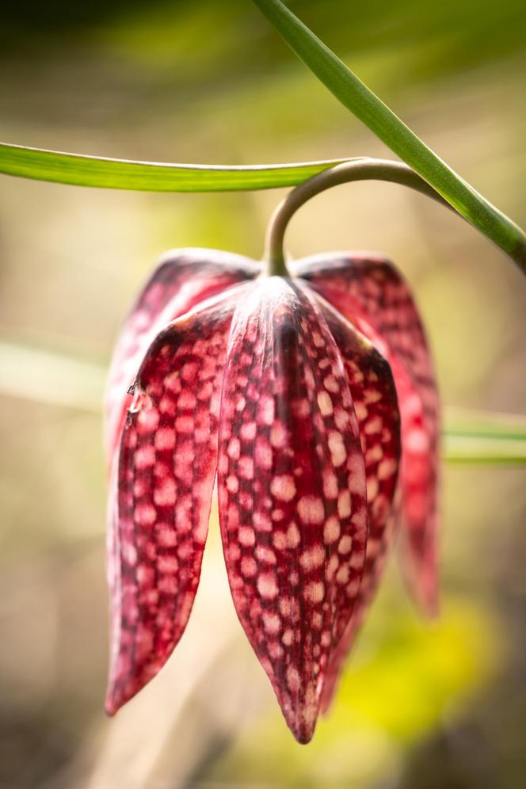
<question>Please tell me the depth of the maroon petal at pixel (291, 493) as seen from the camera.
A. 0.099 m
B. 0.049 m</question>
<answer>A</answer>
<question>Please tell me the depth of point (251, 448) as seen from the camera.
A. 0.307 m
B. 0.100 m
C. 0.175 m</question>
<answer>B</answer>
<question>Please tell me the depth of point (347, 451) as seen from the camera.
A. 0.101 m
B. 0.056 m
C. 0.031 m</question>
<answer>A</answer>
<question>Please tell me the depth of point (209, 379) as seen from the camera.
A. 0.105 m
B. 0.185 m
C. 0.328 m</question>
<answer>A</answer>
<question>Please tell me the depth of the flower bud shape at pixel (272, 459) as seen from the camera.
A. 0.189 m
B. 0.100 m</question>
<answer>B</answer>
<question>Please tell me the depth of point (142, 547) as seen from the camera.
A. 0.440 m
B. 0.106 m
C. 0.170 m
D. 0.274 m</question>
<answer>B</answer>
